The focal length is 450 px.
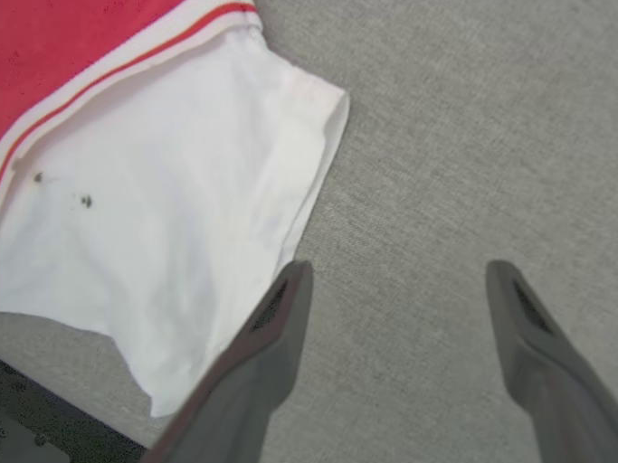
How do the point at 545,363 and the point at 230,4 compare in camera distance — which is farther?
the point at 230,4

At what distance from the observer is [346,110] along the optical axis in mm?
174

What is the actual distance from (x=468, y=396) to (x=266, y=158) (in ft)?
0.395

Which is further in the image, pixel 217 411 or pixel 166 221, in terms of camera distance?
pixel 166 221

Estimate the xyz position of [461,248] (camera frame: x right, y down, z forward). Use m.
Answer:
(0.060, 0.006, 0.168)

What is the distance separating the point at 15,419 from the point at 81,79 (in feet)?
1.097

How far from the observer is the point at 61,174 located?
0.589ft

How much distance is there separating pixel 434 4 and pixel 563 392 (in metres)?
0.160

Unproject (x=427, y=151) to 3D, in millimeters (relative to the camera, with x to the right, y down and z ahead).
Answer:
(46, -32, 171)

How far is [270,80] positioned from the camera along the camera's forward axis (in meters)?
0.172

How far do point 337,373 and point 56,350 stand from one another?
107mm

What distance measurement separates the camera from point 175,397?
7.09 inches

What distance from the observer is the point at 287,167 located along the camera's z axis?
17.1cm

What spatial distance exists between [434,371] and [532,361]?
0.100m

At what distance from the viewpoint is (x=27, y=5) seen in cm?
17.9

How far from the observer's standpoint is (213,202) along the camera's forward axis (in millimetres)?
174

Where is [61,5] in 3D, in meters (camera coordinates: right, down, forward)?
(-0.088, -0.081, 0.178)

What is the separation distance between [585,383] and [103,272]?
16.8 cm

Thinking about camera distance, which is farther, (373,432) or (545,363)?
(373,432)

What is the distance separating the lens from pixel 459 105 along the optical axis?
0.560 ft

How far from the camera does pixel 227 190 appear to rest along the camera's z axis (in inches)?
6.82
